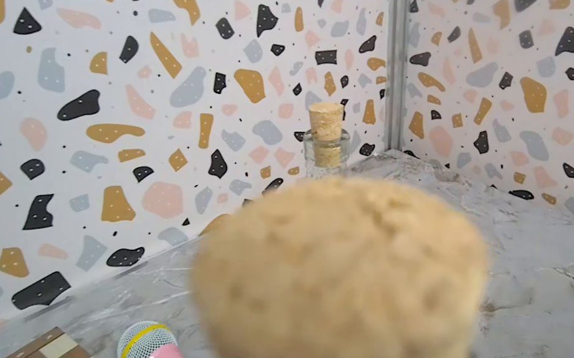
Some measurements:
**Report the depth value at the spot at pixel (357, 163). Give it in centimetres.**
83.0 centimetres

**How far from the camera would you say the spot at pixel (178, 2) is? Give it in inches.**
22.4 inches

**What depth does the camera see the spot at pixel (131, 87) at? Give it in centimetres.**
56.6 centimetres

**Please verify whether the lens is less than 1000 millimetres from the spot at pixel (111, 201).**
Yep

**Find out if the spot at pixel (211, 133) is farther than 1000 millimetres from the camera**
Nope

